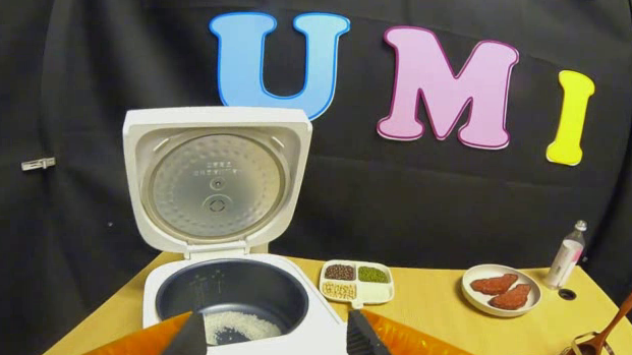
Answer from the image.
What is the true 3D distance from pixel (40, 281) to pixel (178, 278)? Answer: Approximately 69.3 cm.
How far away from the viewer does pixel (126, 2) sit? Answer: Approximately 64.4 cm.
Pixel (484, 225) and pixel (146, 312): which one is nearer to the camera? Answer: Pixel (146, 312).
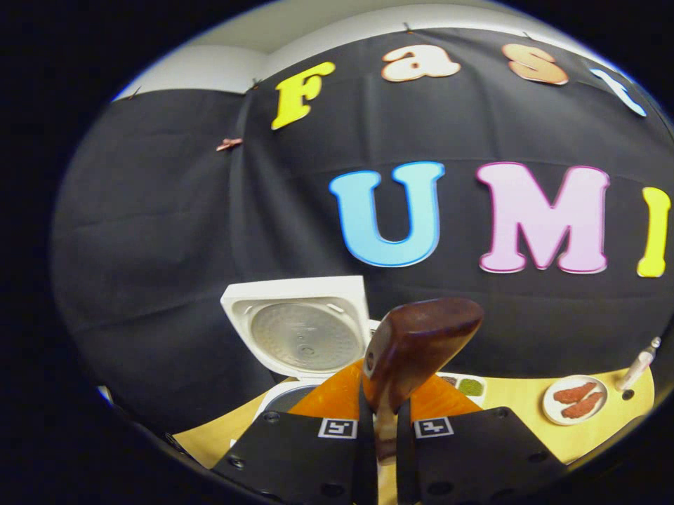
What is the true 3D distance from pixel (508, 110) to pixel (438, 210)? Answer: Approximately 39.2 cm.
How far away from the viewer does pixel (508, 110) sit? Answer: Approximately 33.7 cm.
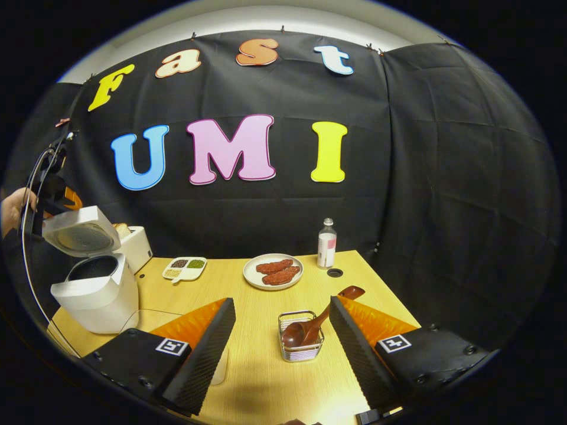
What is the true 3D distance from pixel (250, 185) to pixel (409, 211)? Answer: Approximately 73.8 cm.
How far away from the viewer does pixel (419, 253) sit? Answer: Approximately 69.0 cm.
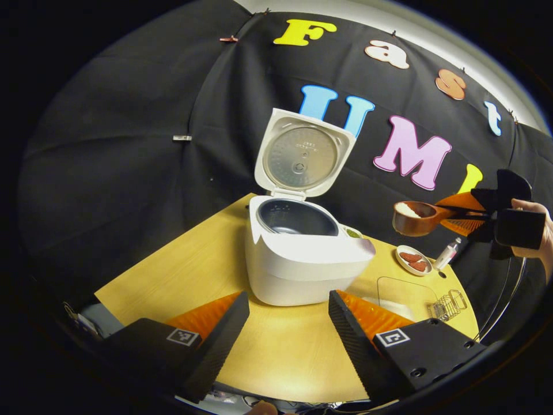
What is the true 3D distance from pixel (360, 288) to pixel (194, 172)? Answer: Approximately 93.7 cm.
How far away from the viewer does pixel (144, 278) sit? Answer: Approximately 30.9 cm.
